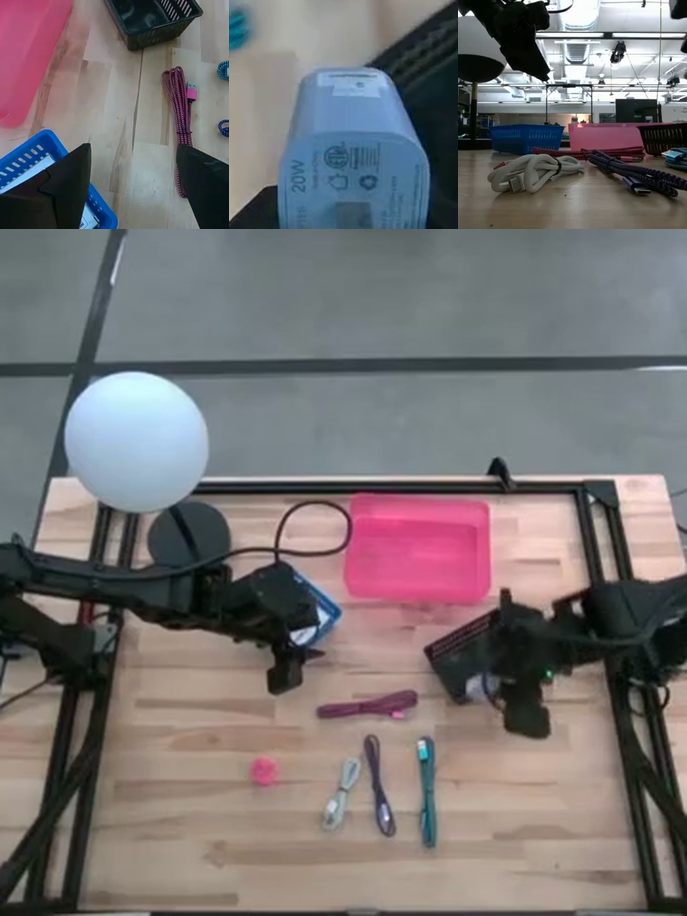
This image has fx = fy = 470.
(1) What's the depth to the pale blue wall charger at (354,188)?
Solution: Roughly 8.6 centimeters.
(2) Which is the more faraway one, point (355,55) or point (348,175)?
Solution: Point (355,55), I'd say.
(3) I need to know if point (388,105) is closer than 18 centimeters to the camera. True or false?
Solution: True
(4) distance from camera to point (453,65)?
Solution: That's 24.4 centimeters.
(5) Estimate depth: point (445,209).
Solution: Somewhere near 9.4 centimeters.
